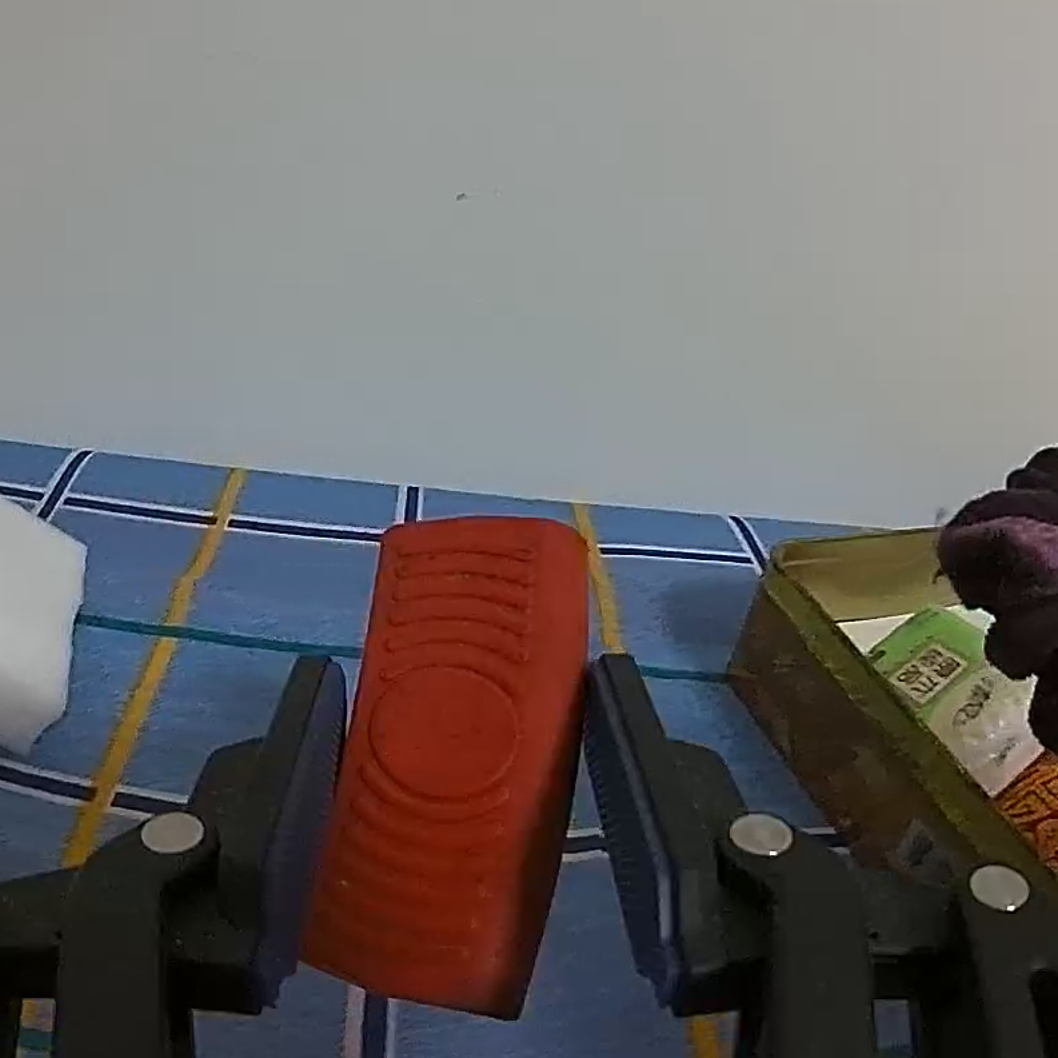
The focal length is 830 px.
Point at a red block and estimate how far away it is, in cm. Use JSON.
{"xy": [450, 762], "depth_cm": 10.8}
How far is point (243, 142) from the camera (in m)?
0.310
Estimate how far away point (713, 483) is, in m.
0.383
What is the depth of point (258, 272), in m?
0.335
